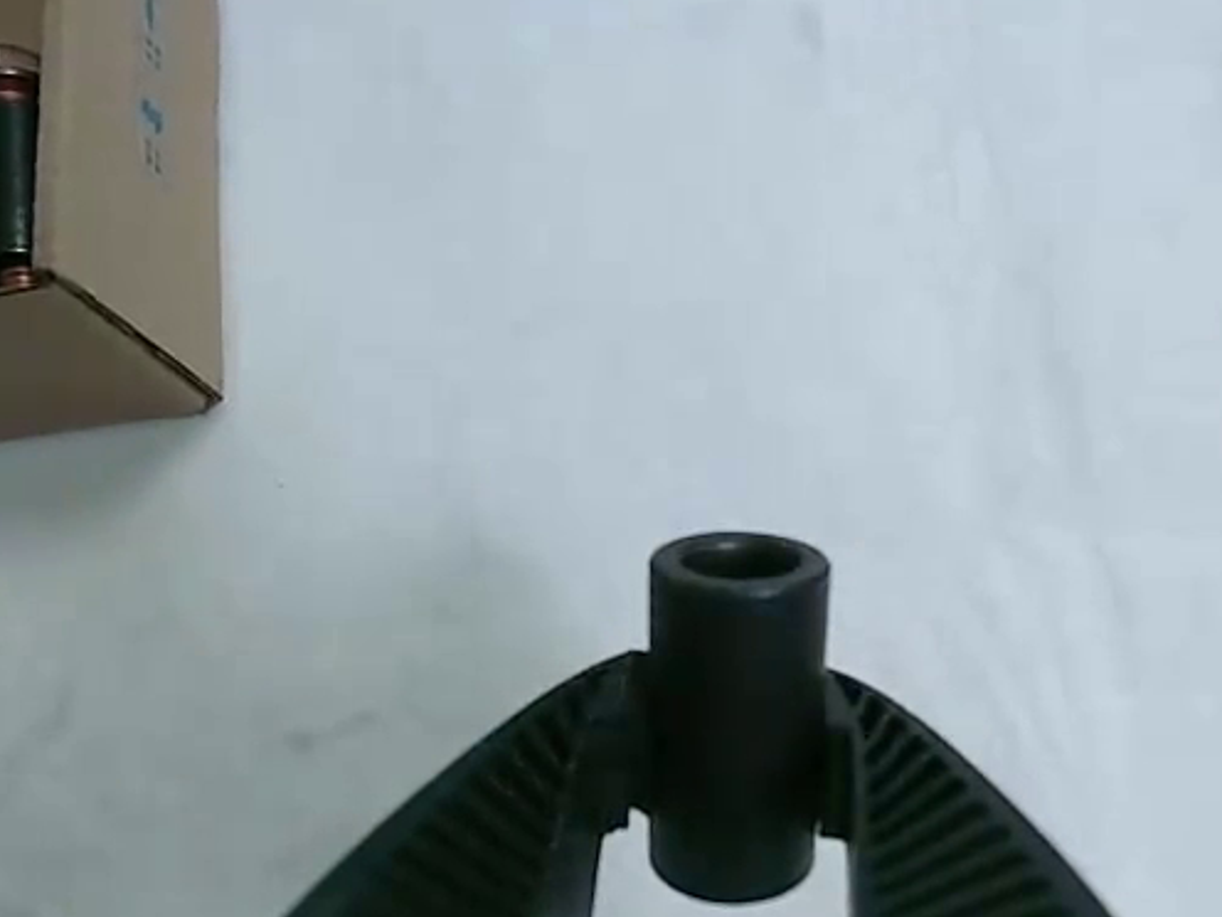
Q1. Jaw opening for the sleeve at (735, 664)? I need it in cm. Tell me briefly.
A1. 2.2 centimeters or so.

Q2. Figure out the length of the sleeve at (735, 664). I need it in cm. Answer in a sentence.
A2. That's around 4.3 centimeters.

